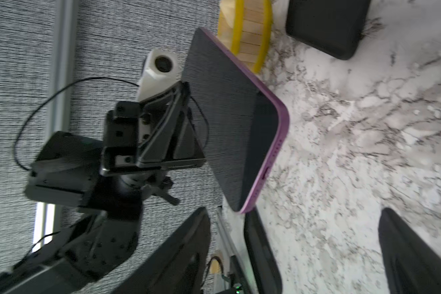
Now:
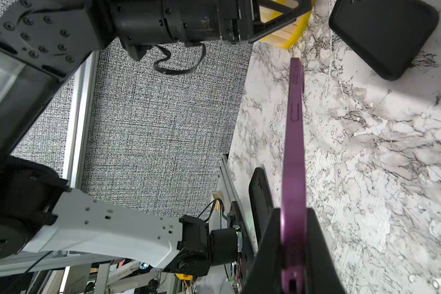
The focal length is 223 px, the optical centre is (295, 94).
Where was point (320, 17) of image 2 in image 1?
[279, 30]
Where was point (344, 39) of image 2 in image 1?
[301, 40]
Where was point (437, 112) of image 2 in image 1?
[395, 71]
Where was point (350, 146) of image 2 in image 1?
[327, 143]
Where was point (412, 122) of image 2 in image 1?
[376, 92]
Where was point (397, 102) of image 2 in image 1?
[359, 78]
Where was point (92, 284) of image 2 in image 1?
out of view
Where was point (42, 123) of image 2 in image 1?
[7, 214]
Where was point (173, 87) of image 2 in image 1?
hidden
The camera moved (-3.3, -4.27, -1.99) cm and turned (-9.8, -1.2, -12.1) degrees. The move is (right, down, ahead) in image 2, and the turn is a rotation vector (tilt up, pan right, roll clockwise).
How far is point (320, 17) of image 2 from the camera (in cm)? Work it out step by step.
Match in image 1: (279, 30)
Lens distortion: small, but non-square pixels can throw off triangulation
Estimated depth ≈ 36.9 cm
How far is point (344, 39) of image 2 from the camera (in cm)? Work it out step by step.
Match in image 1: (301, 40)
Lens distortion: small
With the camera's turn undone = (301, 40) rotated by (9.8, 1.2, 12.1) degrees = (322, 1)
Disparity in y = 1 − 39 = -38 px
Pixels from centre = 1 − 94 = -93 px
Depth = (focal length × move down − pixels from centre × move ahead) ÷ disparity = (223 × (-4.27) − (-93) × (-1.99)) ÷ (-38) = (-952.21 − 185.07) ÷ (-38) = -1137.28 ÷ (-38) = 29.9 cm
